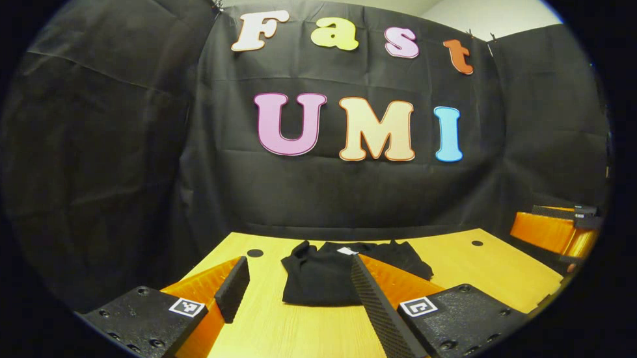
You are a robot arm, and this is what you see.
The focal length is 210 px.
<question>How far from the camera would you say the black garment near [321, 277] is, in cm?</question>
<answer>45.8</answer>
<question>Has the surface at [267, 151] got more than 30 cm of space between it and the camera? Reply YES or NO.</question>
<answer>YES</answer>
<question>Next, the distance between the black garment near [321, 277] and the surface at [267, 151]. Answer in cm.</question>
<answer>57.7</answer>
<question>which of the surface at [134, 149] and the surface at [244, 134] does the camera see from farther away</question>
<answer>surface at [244, 134]</answer>
